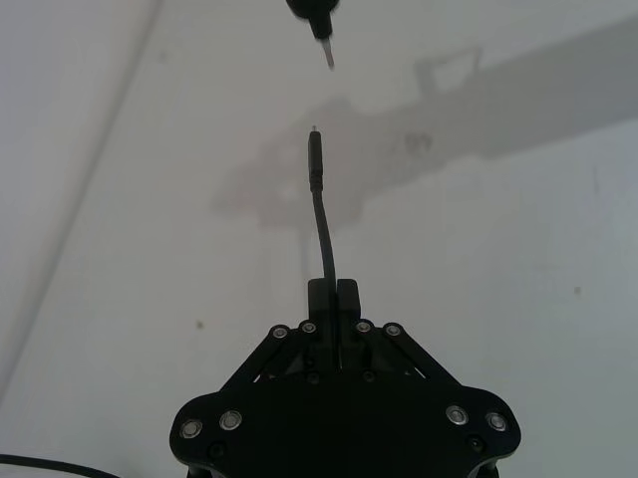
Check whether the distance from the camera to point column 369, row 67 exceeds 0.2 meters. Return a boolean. True
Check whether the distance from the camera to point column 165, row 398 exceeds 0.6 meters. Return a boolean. False
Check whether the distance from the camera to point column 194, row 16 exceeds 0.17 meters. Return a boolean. True
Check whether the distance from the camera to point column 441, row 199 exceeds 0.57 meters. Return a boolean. False
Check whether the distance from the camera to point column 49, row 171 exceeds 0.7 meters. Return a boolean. False
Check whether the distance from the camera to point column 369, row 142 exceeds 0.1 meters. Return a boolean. True
